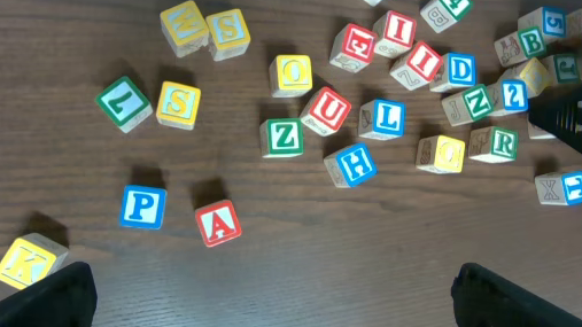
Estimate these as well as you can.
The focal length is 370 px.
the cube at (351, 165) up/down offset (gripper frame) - 7.9 centimeters down
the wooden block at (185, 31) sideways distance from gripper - 6.9 centimeters left
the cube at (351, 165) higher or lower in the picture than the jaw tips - higher
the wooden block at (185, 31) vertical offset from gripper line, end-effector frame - 2.8 centimeters up
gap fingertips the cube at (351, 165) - 23.7 centimeters
